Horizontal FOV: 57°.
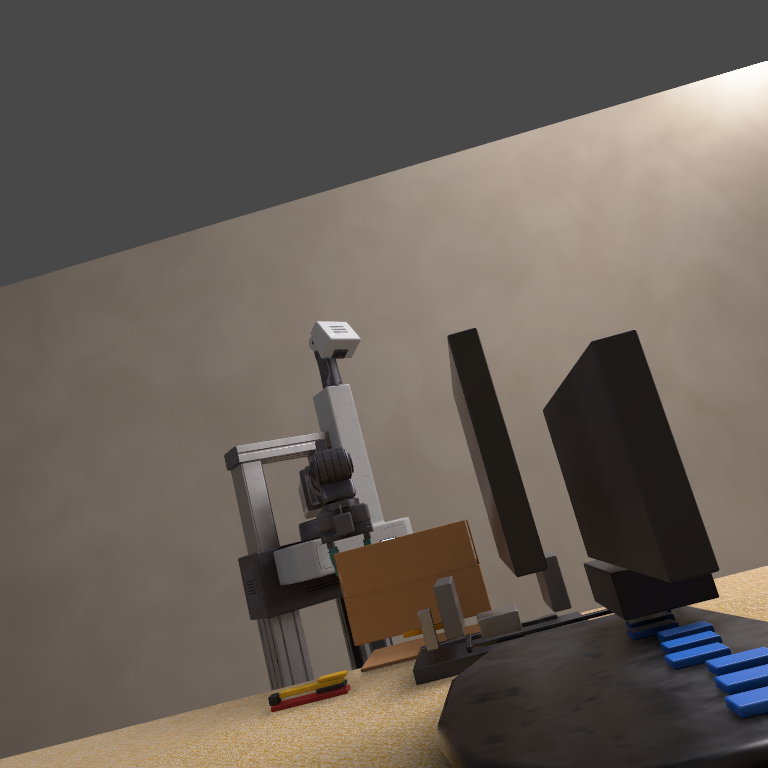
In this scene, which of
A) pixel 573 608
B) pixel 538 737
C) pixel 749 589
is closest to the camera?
pixel 538 737

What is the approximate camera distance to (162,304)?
3321mm

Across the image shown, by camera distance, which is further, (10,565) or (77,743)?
(10,565)

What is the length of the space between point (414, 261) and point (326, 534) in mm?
2125

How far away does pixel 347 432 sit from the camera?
2052mm

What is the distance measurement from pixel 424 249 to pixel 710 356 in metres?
1.317

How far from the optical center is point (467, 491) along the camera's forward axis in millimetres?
3002

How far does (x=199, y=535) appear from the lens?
309.6 cm

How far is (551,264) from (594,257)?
189 millimetres

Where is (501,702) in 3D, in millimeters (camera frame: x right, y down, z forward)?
(108, 293, 650)

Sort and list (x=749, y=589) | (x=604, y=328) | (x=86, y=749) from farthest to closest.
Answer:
(x=604, y=328) → (x=86, y=749) → (x=749, y=589)

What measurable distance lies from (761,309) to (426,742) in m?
2.857

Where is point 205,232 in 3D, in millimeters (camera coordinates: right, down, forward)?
(-850, -721, 3365)

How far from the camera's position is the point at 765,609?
0.894 meters

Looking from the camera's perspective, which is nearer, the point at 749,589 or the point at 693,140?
the point at 749,589

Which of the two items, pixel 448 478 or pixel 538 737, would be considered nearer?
pixel 538 737

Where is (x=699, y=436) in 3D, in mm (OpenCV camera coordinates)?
(1311, 218, 2937)

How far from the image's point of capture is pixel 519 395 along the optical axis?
120.18 inches

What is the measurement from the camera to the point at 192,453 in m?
3.169

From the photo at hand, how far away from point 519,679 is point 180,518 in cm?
263.3

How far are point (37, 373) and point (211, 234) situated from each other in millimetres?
1047

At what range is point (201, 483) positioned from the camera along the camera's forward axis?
10.298 ft

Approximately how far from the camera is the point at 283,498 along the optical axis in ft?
10.121
